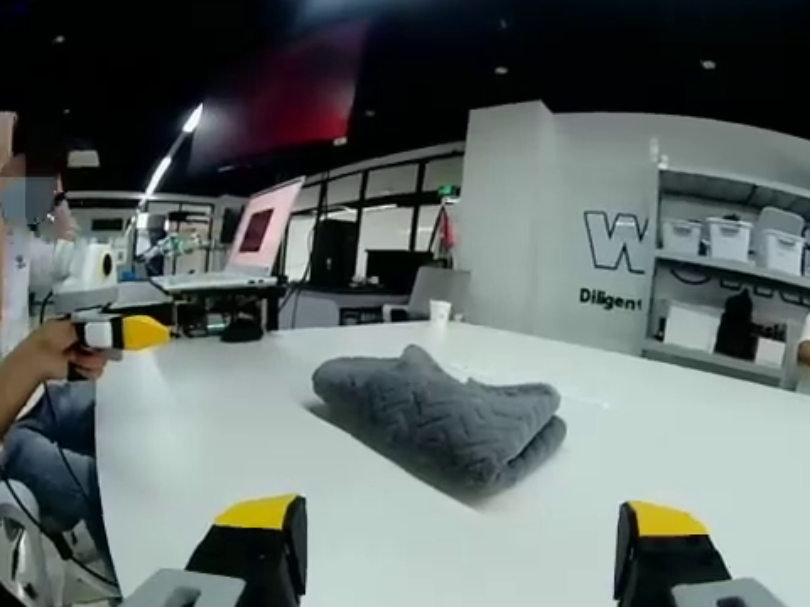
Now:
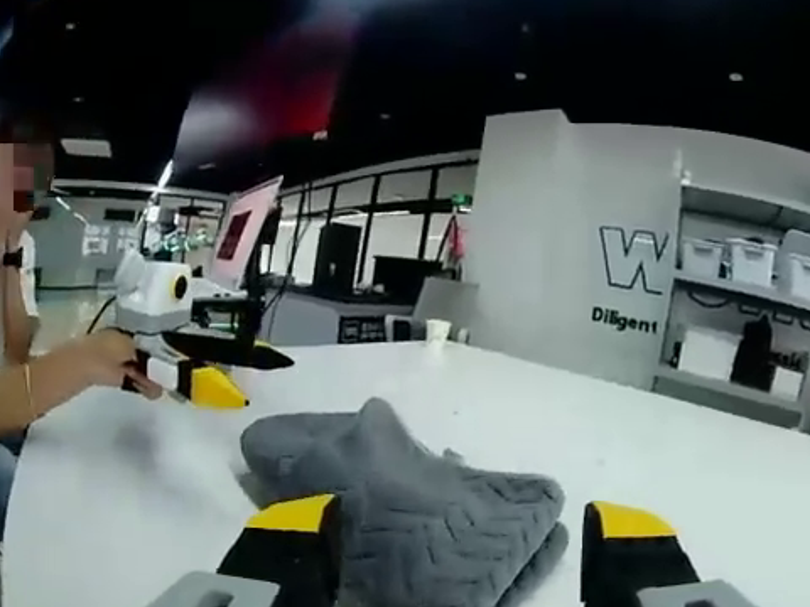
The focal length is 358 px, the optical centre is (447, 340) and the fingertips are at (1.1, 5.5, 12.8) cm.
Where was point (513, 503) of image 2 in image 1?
[523, 396]
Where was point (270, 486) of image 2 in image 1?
[345, 401]
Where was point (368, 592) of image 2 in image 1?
[438, 443]
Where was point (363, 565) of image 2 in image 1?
[433, 427]
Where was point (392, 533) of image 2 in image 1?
[450, 405]
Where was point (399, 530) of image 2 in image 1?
[454, 403]
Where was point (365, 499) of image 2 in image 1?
[427, 390]
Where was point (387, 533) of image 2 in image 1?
[447, 405]
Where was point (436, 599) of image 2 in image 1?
[485, 437]
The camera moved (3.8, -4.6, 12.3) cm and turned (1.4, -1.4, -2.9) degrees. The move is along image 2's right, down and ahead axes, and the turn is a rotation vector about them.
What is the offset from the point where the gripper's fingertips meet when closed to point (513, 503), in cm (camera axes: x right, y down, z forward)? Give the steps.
In image 1: (523, 396)
Lens distortion: too large to triangulate
Depth by eye ≈ 23.2 cm
Right of the camera ≈ 4.6 cm
Down from the camera ≈ 11.6 cm
From the fingertips = (right, down, depth) - fingertips = (4.6, 11.6, 23.2) - (1.1, 5.5, 12.8) = (3.5, 6.1, 10.4) cm
Would closing now pinch that exact spot? no
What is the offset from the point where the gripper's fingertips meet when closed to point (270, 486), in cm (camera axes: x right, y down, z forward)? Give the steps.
In image 1: (345, 401)
Lens distortion: too large to triangulate
Depth by eye ≈ 23.9 cm
Right of the camera ≈ -13.9 cm
Down from the camera ≈ 11.4 cm
From the fingertips = (right, down, depth) - fingertips = (-13.9, 11.4, 23.9) - (1.1, 5.5, 12.8) = (-15.0, 5.9, 11.1) cm
Would closing now pinch that exact spot? no
